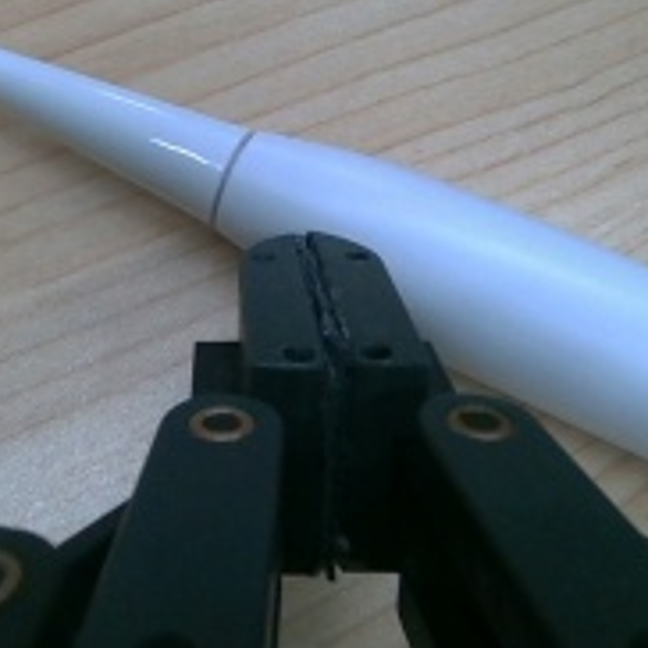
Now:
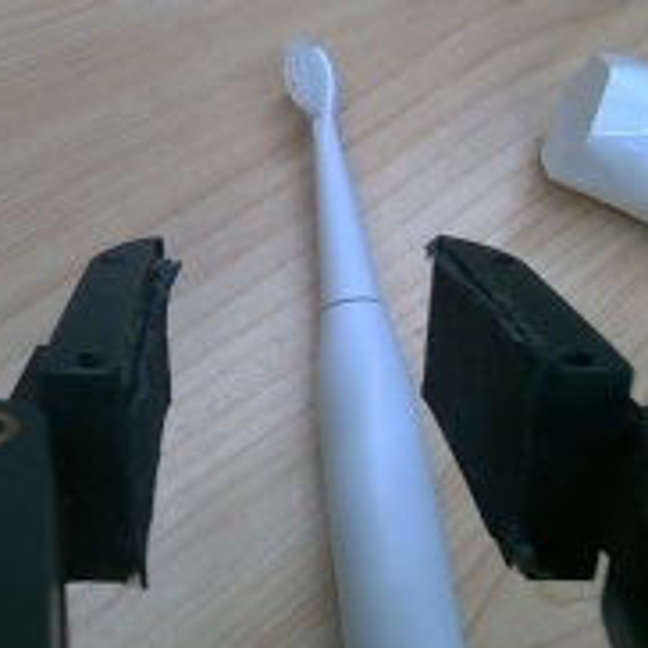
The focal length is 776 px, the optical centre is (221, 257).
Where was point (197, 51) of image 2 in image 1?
out of view
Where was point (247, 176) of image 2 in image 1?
out of view
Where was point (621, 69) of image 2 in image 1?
out of view
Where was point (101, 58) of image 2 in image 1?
out of view
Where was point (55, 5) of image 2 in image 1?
out of view
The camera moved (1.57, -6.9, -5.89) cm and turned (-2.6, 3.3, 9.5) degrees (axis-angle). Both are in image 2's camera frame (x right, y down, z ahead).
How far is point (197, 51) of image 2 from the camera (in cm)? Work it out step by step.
Match in image 1: out of view, so can't triangulate
Depth ~ 24.2 cm
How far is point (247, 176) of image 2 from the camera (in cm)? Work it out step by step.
Match in image 1: out of view, so can't triangulate
Depth ~ 22.5 cm
